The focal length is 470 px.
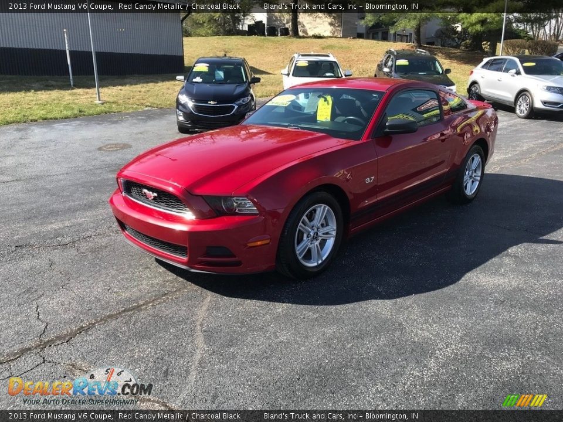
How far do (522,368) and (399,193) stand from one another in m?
2.12

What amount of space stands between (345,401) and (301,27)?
54.3 meters

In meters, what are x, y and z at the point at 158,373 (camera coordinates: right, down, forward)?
(-0.72, 0.95, 2.75)

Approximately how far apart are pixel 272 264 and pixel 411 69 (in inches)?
479

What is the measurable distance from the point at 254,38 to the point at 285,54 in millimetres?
7863

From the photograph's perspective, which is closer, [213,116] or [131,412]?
[131,412]

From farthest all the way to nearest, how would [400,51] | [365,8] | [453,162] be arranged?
[365,8]
[400,51]
[453,162]

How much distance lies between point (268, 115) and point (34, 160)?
5178 millimetres

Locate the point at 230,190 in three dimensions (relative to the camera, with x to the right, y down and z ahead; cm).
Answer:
(-36, -14, 336)

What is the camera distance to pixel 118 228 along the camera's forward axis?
4.96 meters

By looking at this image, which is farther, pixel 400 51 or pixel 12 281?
pixel 400 51

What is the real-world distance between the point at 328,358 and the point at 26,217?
4.04 meters

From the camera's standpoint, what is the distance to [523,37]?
139 feet

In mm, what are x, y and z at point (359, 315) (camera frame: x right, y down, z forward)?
(554, 743, 3369)

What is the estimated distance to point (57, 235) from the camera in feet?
15.7

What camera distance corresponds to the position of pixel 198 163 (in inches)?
147

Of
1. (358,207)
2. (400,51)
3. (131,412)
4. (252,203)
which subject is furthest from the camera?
(400,51)

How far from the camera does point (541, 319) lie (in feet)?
11.0

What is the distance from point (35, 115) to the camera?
12547 millimetres

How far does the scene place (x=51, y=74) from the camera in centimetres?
2080

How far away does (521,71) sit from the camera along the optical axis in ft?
43.7

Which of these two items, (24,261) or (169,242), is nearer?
(169,242)

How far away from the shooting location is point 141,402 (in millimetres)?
2545
